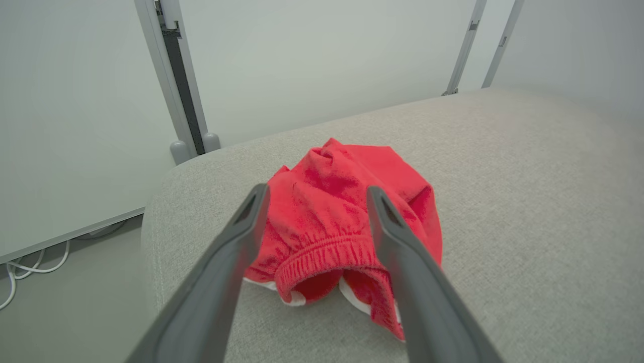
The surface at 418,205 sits 20.1 centimeters from the camera.
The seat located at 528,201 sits 28.5 centimeters from the camera.
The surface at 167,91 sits 54.7 centimeters from the camera.
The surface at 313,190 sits 16.7 centimeters from the camera.
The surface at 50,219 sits 53.7 centimeters from the camera.
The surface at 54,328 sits 47.7 centimeters from the camera.
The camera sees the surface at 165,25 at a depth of 48.2 centimeters.
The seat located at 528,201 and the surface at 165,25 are 68.2 centimeters apart.
